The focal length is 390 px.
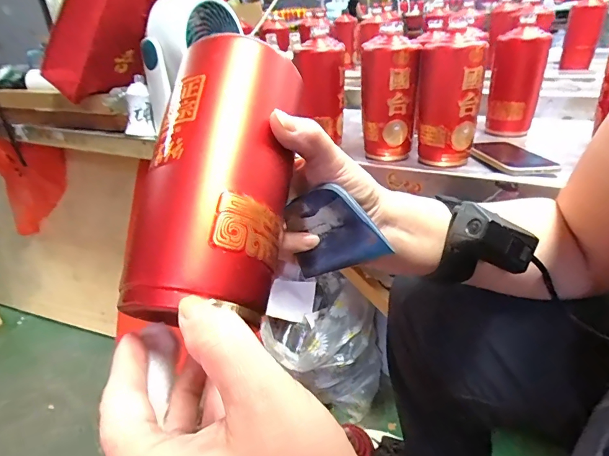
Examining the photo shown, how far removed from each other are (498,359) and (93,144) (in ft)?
2.859

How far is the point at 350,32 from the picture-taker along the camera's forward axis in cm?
135.9

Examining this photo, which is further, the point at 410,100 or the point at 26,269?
the point at 26,269

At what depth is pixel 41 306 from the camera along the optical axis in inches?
53.00

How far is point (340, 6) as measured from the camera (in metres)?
1.760

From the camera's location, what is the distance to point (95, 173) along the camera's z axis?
1173 millimetres

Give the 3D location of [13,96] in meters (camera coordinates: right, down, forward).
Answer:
(-0.713, -0.323, 0.955)

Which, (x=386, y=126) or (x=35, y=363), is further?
(x=35, y=363)

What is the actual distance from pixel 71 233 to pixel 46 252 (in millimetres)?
156

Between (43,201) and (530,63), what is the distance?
138.7 cm

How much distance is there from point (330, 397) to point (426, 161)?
24.22 inches

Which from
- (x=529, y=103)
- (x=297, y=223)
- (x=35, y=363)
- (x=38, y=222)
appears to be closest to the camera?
(x=297, y=223)

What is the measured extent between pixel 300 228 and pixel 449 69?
43.9cm

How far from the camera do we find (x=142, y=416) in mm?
150

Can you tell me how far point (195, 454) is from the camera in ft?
0.411

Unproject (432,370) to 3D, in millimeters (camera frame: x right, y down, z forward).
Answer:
(129, 144, 394)

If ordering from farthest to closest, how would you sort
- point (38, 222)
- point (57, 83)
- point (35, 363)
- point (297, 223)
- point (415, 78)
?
point (38, 222) → point (35, 363) → point (57, 83) → point (415, 78) → point (297, 223)

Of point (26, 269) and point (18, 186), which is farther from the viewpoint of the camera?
point (26, 269)

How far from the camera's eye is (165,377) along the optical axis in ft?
0.653

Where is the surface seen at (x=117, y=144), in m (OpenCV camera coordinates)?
(-0.394, -0.177, 0.819)

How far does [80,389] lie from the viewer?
1025mm

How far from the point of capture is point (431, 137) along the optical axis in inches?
22.13

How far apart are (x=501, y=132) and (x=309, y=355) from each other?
56.7 cm
